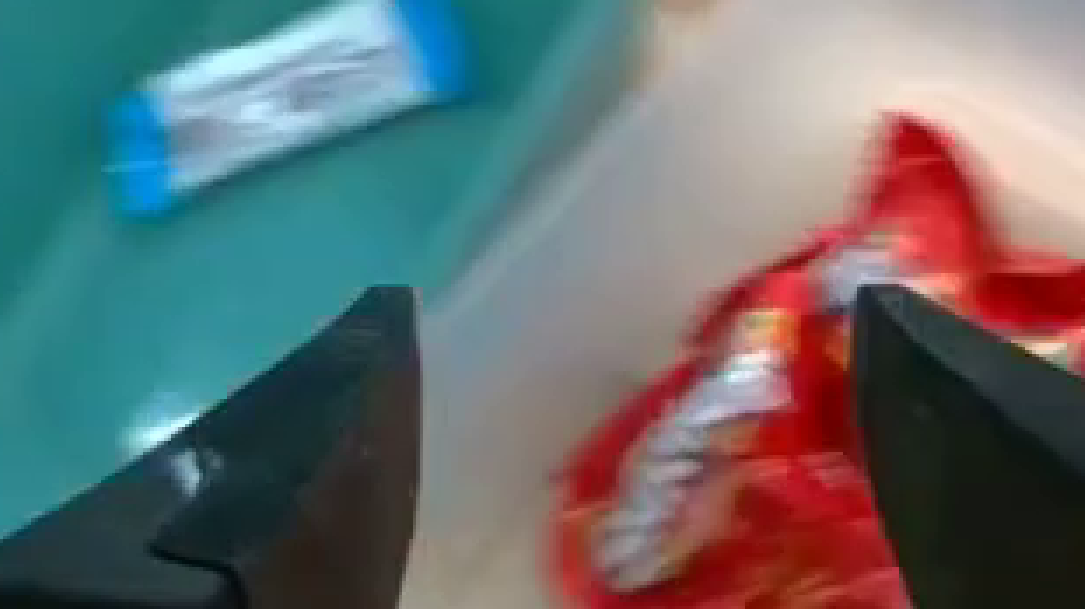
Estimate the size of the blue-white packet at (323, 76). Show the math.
Real span ≈ 9.3 cm
Edge pixels: (113, 159), (458, 24)
Span in the image = √((458 − 113)² + (159 − 24)²) = 370 px
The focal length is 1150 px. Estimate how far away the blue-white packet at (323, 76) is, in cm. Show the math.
Distance from the camera = focal length × real span / span in the image = 1150 × 9.3 / 370 = 28.9 cm
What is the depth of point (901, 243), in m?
0.208
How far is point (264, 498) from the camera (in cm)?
6.5
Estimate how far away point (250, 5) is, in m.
0.312
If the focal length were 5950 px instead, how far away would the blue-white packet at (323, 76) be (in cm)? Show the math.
Distance from the camera = focal length × real span / span in the image = 5950 × 9.3 / 370 = 149.6 cm
